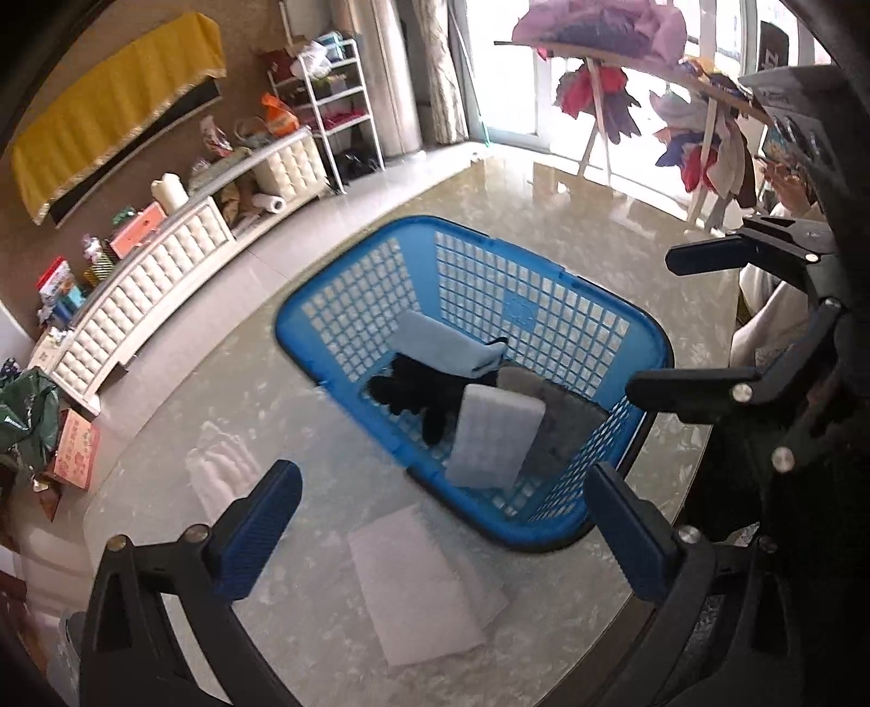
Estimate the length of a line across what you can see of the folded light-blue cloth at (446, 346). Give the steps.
Physical size ≈ 3.9 cm
Edges: (438, 371), (453, 328)
Apparent size = √((453 − 438)² + (371 − 328)²) = 46 px
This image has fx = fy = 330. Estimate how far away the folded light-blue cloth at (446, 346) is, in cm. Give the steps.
Depth = focal length × physical size / apparent size = 330 × 3.9 / 46 = 28.0 cm
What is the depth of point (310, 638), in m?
0.201
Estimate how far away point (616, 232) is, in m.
0.444
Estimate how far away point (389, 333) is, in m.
0.338
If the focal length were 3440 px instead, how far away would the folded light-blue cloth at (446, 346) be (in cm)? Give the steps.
Depth = focal length × physical size / apparent size = 3440 × 3.9 / 46 = 291.7 cm
